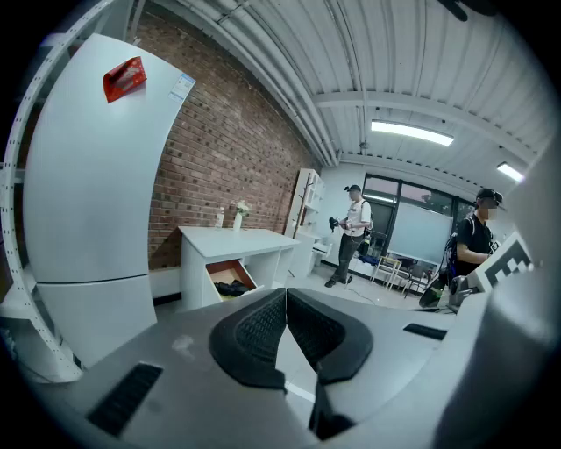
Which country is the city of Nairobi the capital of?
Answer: Kenya
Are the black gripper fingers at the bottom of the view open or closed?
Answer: Closed or nearly closed
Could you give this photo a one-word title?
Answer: Workshop
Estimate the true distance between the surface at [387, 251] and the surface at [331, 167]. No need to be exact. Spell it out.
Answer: two hundred fifty-six centimetres
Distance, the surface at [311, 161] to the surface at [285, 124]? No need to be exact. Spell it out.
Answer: one hundred twenty centimetres
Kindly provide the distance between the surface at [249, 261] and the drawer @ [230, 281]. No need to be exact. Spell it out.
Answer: seventy-five centimetres
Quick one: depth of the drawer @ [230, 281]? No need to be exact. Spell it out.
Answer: eighty-seven centimetres
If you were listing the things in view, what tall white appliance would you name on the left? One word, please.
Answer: Refrigerator
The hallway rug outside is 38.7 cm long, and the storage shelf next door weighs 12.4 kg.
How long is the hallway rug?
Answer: 38.7 cm
